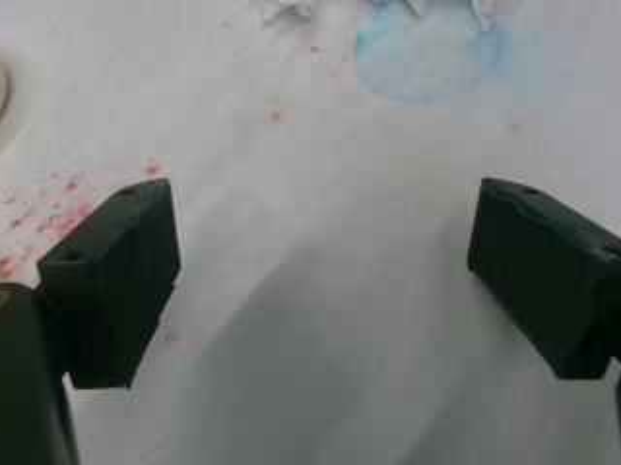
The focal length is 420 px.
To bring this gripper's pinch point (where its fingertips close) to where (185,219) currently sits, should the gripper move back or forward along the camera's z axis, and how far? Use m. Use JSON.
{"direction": "forward", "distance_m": 0.024}

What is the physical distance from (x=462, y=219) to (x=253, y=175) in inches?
2.49

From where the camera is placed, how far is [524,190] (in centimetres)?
8.5

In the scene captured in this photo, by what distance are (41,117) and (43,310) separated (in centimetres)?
13.1

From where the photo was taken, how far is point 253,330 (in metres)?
0.112

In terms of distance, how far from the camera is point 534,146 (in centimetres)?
11.3

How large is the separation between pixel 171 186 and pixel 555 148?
11.4cm

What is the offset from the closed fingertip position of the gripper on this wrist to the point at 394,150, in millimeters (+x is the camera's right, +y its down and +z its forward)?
(22, -19, 15)

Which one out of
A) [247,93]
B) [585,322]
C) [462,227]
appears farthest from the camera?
[247,93]

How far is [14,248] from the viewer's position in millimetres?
145

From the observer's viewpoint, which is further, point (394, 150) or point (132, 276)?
point (394, 150)

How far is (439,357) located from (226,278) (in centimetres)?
6.1

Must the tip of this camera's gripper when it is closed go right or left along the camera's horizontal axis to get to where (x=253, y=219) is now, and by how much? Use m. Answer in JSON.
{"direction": "left", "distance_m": 0.020}

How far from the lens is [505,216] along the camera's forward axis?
8.3cm

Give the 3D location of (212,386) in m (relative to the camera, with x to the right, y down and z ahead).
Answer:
(-0.026, 0.040, 0.109)

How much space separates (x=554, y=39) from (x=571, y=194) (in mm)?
51

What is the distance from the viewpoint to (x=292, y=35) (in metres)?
0.151

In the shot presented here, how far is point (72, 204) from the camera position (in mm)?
146

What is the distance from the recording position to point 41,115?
0.169 metres

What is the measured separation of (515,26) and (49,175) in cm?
16.7

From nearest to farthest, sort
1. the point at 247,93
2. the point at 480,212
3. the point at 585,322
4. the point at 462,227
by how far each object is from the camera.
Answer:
the point at 585,322 → the point at 480,212 → the point at 462,227 → the point at 247,93

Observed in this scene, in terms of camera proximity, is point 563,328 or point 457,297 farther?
point 457,297

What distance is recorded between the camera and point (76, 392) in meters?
0.116

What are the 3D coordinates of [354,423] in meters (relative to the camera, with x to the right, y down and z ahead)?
(0.010, 0.045, 0.098)

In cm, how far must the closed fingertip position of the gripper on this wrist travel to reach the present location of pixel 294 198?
2.0

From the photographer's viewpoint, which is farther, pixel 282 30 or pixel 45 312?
pixel 282 30

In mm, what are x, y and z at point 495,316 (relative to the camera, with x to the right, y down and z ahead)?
(43, 20, 99)
